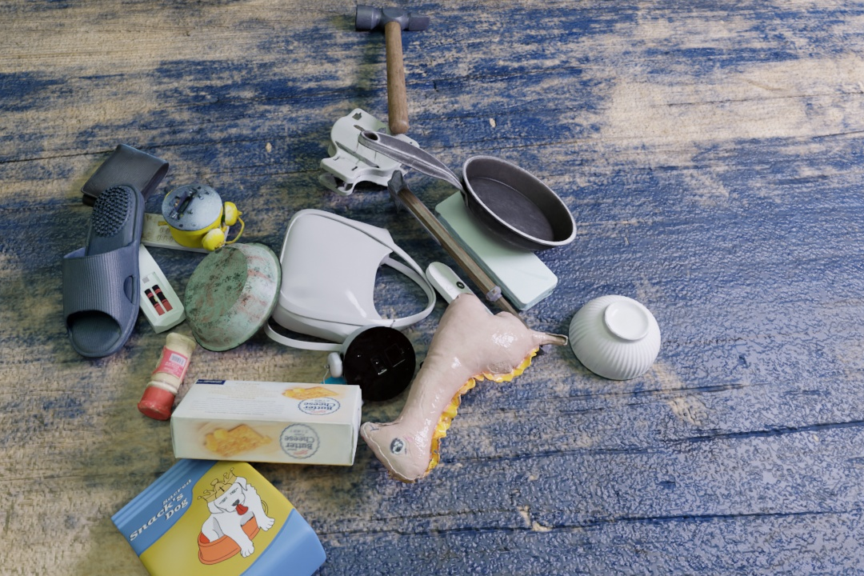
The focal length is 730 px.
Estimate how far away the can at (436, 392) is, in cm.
93.1
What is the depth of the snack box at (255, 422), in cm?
86.0
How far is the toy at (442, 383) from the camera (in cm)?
88.2
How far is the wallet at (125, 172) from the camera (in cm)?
109.6
